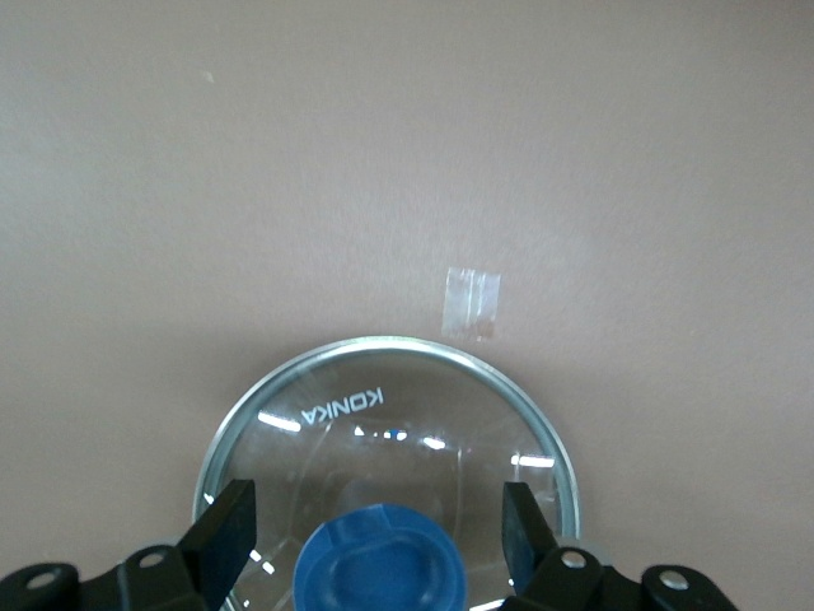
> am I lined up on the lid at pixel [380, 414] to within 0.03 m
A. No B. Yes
B.
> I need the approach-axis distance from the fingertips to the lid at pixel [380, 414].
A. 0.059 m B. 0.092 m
A.
